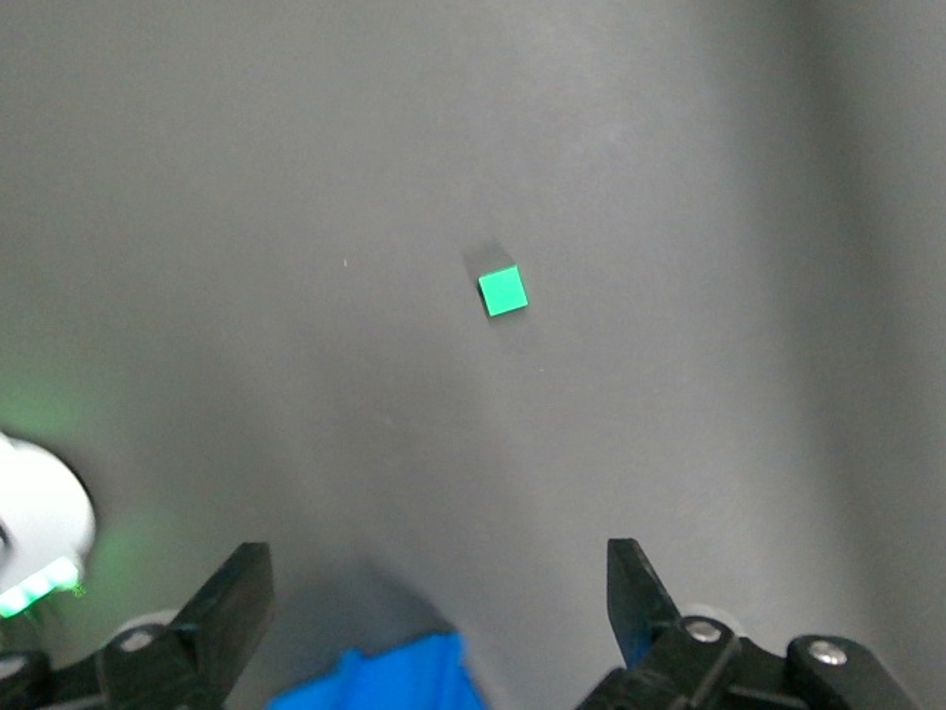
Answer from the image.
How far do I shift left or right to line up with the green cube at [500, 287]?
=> Right: 30 mm
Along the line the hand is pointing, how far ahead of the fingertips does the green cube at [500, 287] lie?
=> 355 mm
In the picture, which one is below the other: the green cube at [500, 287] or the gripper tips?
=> The gripper tips
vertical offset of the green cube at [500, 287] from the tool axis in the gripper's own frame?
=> Up: 97 mm
